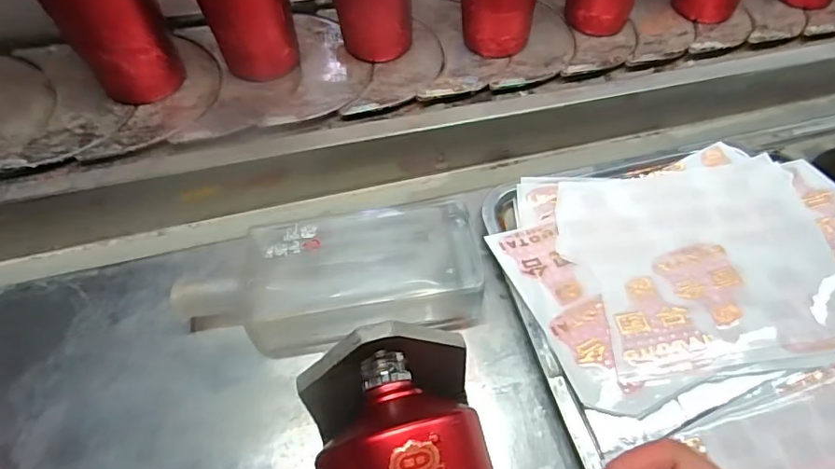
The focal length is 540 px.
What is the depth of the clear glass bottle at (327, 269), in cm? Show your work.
Edges: (174, 309), (483, 257)
Real size ≈ 24.1 cm
Size in the image = √((483 - 174)² + (309 - 257)²) = 313 px
Depth = focal length × real size / size in the image = 540 × 24.1 / 313 = 41.6 cm
